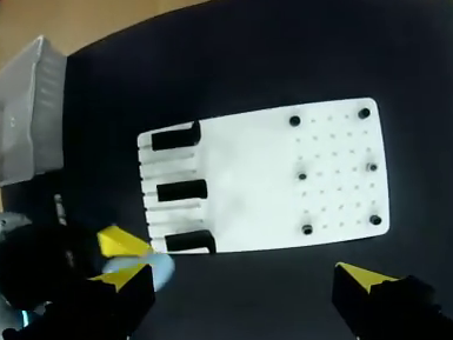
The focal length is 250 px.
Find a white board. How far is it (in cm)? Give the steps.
Pixel: (252, 158)
Edge pixels: (256, 112), (273, 248)
Span in the image = sqrt((273 - 256)^2 + (248 - 112)^2) = 137 px
Real span: about 15.6 cm
Distance = focal length * real span / span in the image = 250 * 15.6 / 137 = 28.5 cm
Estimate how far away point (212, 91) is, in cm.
28.6
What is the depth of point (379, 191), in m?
0.259
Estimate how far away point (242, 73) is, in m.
0.279
